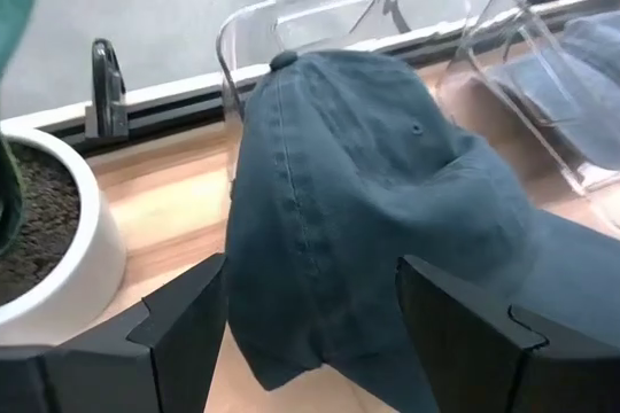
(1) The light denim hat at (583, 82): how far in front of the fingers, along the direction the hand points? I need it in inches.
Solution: It's 8 in.
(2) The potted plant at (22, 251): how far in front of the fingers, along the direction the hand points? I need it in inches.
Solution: It's 2 in.
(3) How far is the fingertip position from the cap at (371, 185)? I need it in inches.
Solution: Around 2 in to the cap at (371, 185).
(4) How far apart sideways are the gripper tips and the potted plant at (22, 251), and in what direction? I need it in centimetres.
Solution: 13 cm left, roughly.
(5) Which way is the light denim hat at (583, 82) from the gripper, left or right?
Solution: From what I can see, right.
